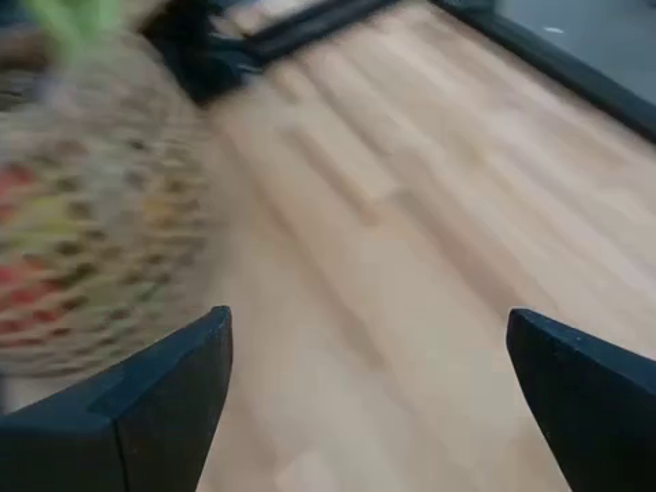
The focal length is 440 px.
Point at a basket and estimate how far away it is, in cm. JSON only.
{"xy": [60, 223], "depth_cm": 32.6}
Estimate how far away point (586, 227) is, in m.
0.449
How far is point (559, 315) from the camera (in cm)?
40.5
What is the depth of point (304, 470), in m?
0.366
